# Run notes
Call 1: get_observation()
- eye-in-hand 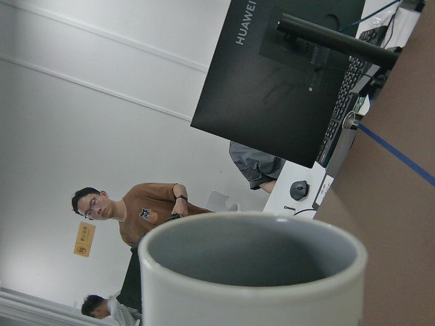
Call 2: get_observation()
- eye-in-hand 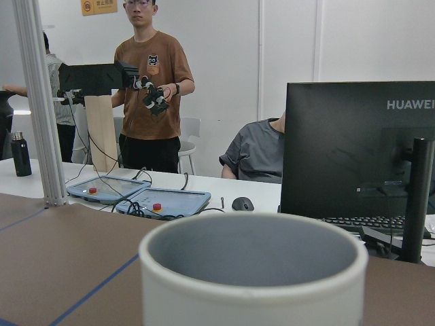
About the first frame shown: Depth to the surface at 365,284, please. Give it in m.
0.496 metres.

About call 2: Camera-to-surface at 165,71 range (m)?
1.947 metres.

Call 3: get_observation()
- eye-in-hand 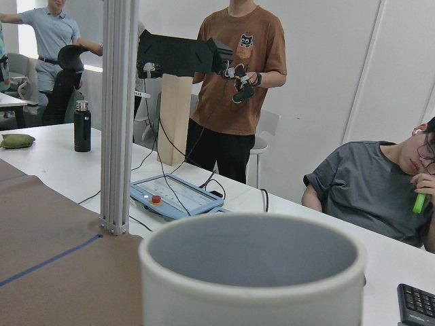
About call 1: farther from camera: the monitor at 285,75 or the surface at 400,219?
The monitor at 285,75.

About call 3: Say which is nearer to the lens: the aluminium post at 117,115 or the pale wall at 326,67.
The aluminium post.

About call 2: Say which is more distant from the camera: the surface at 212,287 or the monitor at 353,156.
The monitor at 353,156.

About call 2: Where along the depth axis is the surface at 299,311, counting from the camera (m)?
0.093 metres.

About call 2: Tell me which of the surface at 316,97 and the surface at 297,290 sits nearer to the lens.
The surface at 297,290.

